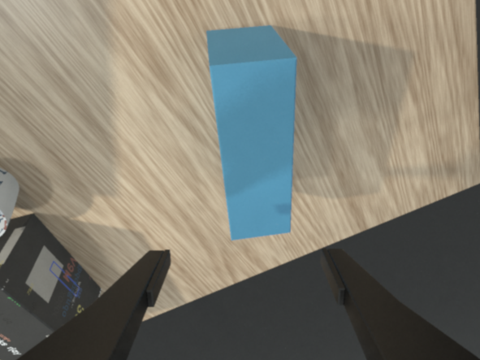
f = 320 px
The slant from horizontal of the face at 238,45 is 90 degrees.
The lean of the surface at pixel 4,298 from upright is 89 degrees.
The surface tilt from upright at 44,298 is 0 degrees.
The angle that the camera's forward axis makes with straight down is 39 degrees.
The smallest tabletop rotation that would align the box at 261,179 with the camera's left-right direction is 86 degrees.
